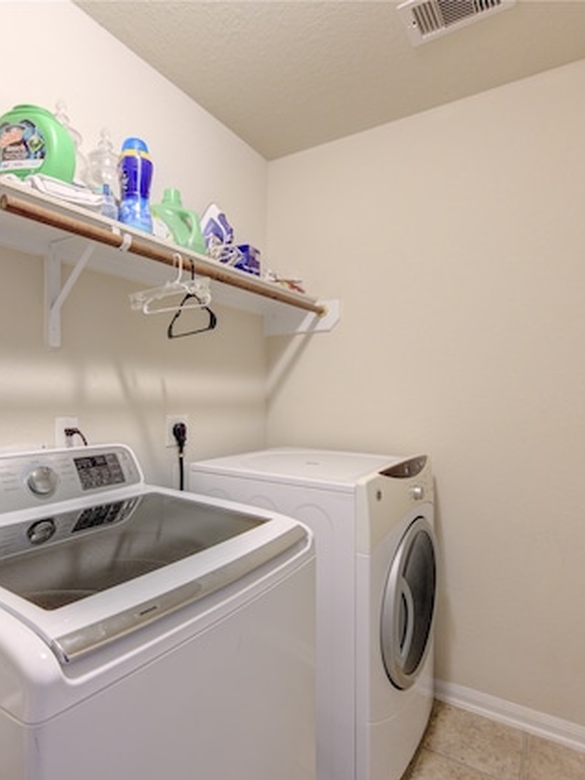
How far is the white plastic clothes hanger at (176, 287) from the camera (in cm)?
134.3
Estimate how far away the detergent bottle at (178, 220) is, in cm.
153.4
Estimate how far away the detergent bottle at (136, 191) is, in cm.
128.4
